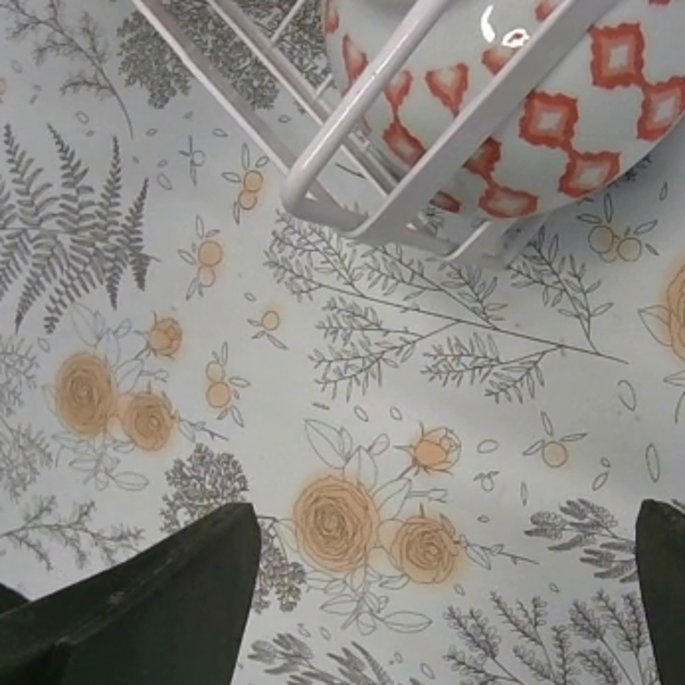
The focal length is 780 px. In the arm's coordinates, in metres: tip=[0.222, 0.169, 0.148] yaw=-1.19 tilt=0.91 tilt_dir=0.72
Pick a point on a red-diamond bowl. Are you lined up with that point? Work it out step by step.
Red-diamond bowl: pixel (616, 80)
Going straight down, the gripper lands at: (605, 464)
Error right in the image ≈ 0.023 m
Error up in the image ≈ 0.097 m
Image right, in the arm's axes = (cos(yaw), sin(yaw)) = (cos(-1.19), sin(-1.19)) = (0.372, -0.928)
Image up, in the arm's axes = (-sin(yaw), cos(yaw)) = (0.928, 0.372)
Move = error right · image right + error up · image up = 0.023 · (0.372, -0.928) + 0.097 · (0.928, 0.372) = (0.099, 0.015) m
New position = tip + move = (0.222, 0.169) + (0.099, 0.015) = (0.321, 0.184) m
Length of the move = √(0.099² + 0.015²) = 0.100 m
Lined up (within 0.02 m)? 0.100 ≥ 0.02, so no
